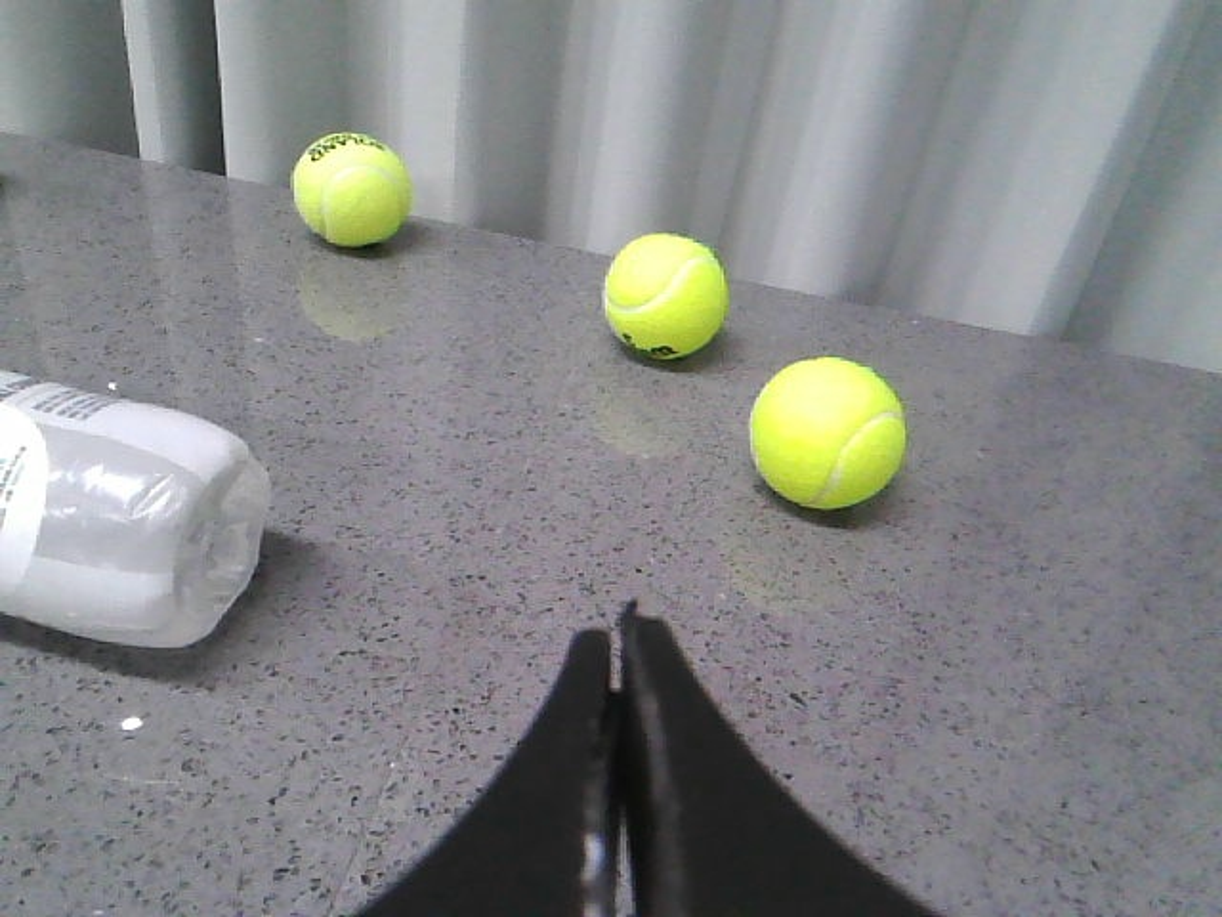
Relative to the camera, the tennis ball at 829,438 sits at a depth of 15 in.
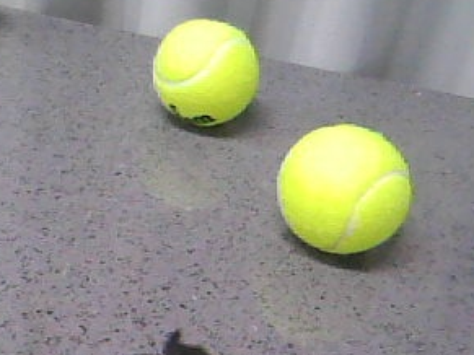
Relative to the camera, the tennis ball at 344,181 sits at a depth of 15 in.
